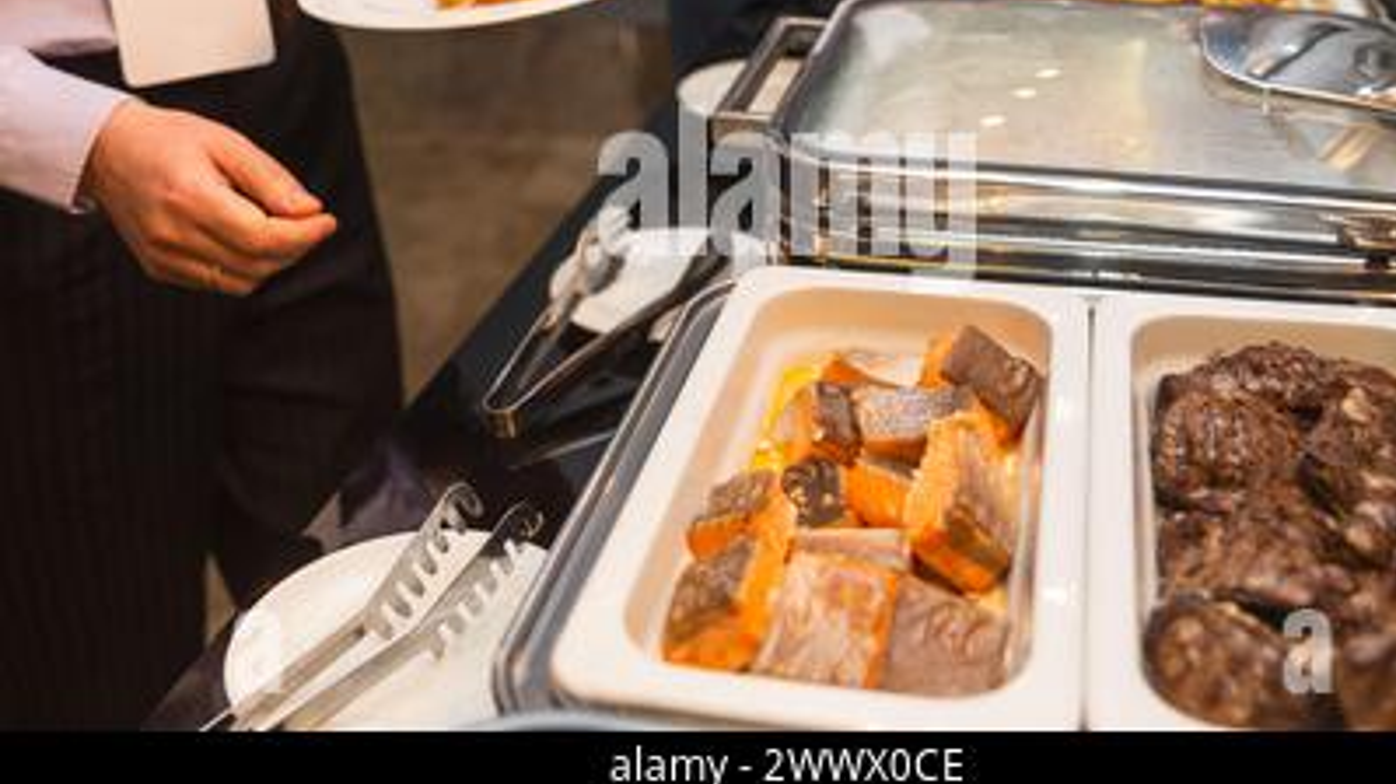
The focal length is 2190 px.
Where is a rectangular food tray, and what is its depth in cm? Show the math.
Pixel: (725, 446)
Opposite edges: (551, 670), (1082, 369)
Size in pixels = √((1082 − 551)² + (670 − 369)²) = 610 px
Physical size ≈ 33.8 cm
Depth = focal length × physical size ÷ size in pixels = 2190 × 33.8 ÷ 610 = 121.3 cm
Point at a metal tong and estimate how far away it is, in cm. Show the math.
Pixel: (369, 617)
Opposite edges: (204, 729), (481, 502)
Size in pixels = √((481 − 204)² + (729 − 502)²) = 358 px
Physical size ≈ 19.9 cm
Depth = focal length × physical size ÷ size in pixels = 2190 × 19.9 ÷ 358 = 121.7 cm
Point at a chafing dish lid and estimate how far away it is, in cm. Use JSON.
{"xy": [1093, 106], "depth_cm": 153.6}
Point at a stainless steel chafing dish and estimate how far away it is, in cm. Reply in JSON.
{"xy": [1107, 155], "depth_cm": 145.8}
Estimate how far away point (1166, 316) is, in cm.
133.6
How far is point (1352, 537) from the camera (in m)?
1.163
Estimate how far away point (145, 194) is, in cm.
146.2
